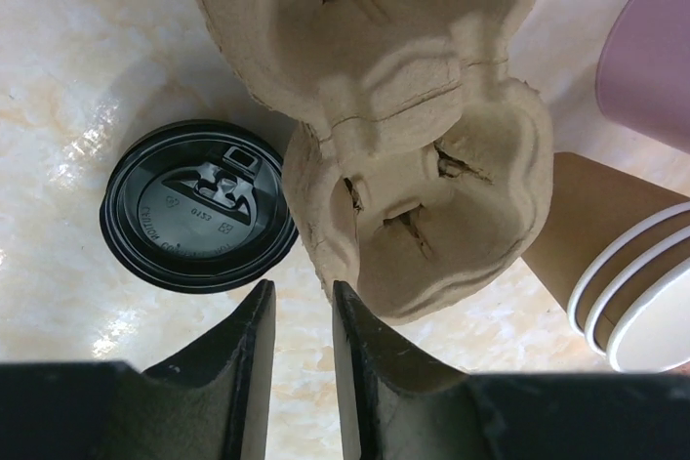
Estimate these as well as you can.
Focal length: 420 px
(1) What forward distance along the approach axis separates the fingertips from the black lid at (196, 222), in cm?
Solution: ~6.0 cm
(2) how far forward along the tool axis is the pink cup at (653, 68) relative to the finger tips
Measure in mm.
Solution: ~120 mm
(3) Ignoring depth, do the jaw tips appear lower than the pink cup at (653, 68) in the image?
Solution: yes
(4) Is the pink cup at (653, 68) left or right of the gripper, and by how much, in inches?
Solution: 7.0 in right
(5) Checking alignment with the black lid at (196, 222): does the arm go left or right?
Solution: left
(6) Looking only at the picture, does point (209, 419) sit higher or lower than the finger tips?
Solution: lower
